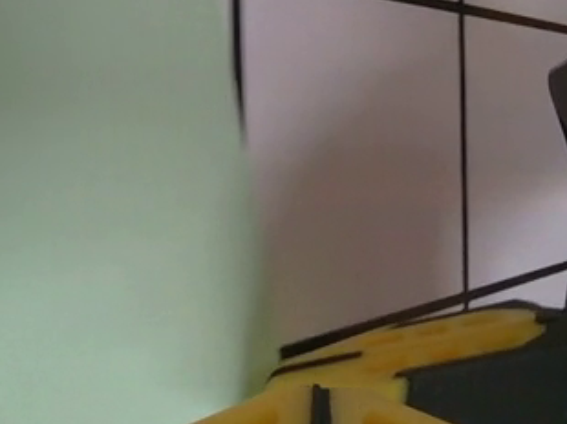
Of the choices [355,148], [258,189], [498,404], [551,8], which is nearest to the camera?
[498,404]

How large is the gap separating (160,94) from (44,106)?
27 millimetres

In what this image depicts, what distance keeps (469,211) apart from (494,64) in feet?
0.182

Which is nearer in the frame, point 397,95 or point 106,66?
point 106,66

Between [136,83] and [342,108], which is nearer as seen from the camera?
[136,83]

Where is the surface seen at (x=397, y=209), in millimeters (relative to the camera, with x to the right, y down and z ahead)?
(36, -1, 224)

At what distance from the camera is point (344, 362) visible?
163 millimetres

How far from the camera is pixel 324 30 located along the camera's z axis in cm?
19.8

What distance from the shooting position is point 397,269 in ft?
0.741

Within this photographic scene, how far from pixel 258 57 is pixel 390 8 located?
0.187 ft

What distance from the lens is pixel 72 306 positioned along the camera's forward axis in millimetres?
153

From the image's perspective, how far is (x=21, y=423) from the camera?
14.7cm

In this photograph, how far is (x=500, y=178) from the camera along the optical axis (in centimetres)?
26.5

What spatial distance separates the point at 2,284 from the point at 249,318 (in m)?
0.064

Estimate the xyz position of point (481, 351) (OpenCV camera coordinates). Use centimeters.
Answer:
(4.0, 2.8, 14.8)

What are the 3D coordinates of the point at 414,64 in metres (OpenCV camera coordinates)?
(0.042, -0.047, 0.227)

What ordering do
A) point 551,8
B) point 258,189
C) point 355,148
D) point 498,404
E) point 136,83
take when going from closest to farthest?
point 498,404 → point 136,83 → point 258,189 → point 355,148 → point 551,8

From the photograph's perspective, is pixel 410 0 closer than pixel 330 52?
No

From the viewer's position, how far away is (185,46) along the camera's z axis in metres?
0.167

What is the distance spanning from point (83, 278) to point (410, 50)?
12.6cm

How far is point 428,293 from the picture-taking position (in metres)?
0.238

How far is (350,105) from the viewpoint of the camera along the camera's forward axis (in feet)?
0.680
